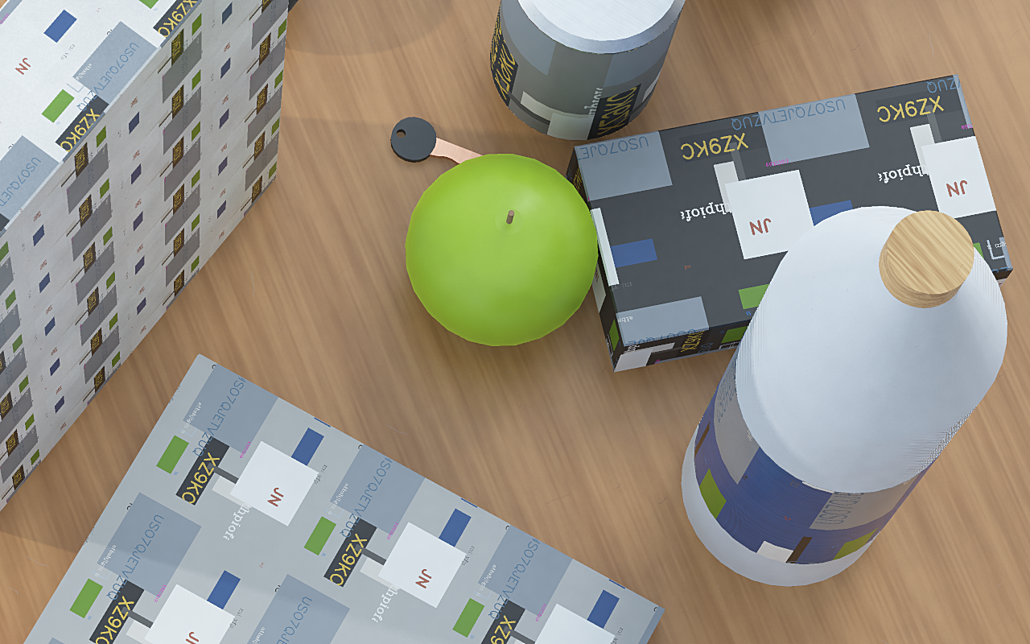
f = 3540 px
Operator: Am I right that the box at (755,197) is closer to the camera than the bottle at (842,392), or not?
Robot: No.
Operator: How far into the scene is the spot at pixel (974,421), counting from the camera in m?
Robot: 1.52 meters.
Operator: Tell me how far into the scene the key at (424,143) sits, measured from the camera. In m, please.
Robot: 1.53 meters.
